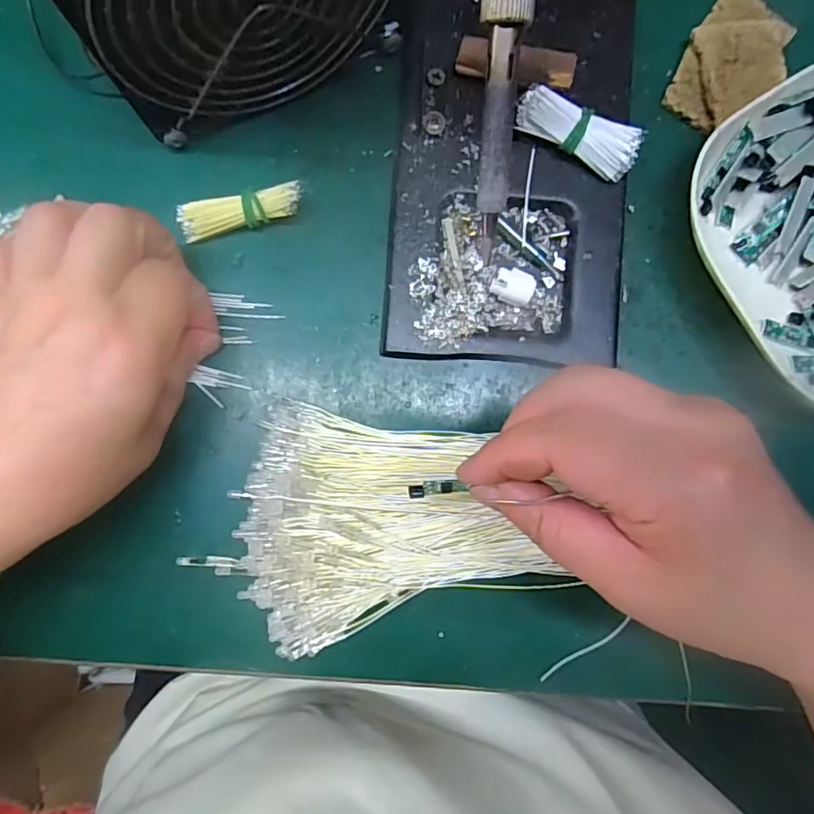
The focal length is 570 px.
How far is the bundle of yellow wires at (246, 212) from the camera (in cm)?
24.4
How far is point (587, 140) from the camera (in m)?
0.228
